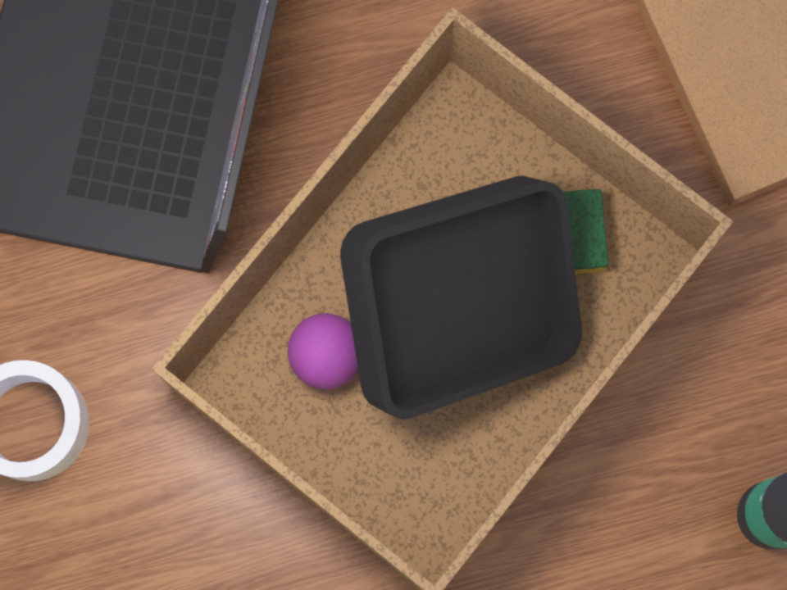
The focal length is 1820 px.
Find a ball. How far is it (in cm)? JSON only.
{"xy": [323, 351], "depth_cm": 155.7}
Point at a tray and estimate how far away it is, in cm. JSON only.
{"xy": [461, 295], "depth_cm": 156.0}
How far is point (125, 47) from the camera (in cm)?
166.3
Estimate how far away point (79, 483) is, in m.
1.607
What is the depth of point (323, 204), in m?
1.614
